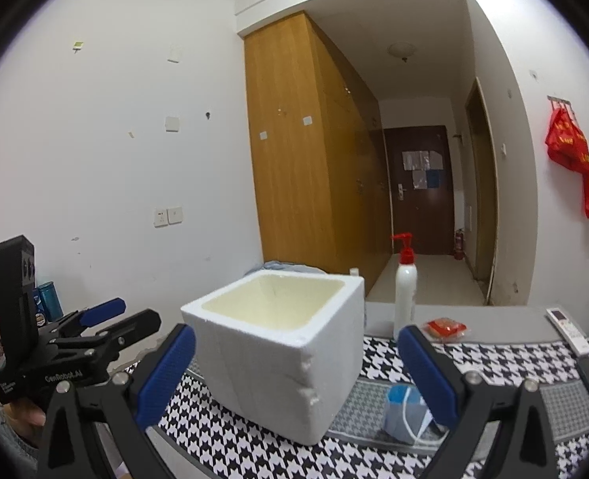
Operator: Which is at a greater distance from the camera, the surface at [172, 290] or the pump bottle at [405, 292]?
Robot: surface at [172, 290]
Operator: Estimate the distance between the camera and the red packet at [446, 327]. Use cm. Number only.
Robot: 36.6
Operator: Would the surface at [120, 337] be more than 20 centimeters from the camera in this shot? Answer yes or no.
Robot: no
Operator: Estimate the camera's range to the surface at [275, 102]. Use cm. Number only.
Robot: 153.1
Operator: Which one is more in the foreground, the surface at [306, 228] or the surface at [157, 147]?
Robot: surface at [157, 147]
